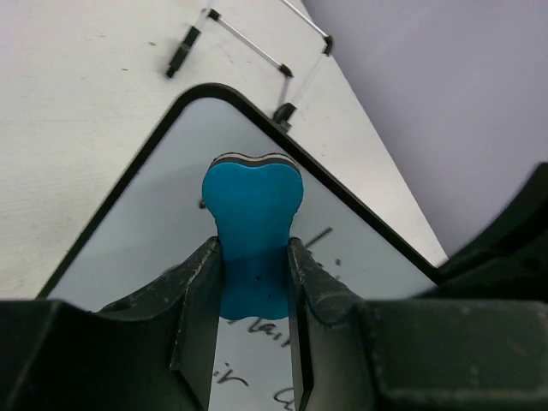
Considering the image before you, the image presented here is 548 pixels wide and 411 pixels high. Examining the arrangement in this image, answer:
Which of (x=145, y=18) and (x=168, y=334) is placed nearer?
(x=168, y=334)

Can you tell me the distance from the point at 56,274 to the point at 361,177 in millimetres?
451

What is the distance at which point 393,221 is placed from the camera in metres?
0.539

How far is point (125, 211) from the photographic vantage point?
16.6 centimetres

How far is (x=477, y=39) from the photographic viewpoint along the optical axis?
53.2 cm

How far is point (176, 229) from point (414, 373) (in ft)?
0.503

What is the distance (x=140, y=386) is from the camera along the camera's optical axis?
0.063 meters

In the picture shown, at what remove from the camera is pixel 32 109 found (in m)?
0.281

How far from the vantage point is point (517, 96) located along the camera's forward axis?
51.5 centimetres

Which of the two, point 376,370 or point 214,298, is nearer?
point 376,370

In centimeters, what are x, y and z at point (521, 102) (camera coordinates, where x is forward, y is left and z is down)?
(51.4, -39.2, -16.5)

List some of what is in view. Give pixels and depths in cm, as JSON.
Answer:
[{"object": "blue eraser", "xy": [253, 206], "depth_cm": 12.8}]

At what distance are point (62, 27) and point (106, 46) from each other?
0.135 feet

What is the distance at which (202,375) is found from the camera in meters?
0.112

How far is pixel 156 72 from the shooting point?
1.236 ft

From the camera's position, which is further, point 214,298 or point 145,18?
point 145,18

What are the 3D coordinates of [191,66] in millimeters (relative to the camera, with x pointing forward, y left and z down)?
(413, 94, -176)

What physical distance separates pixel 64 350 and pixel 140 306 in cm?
3.3
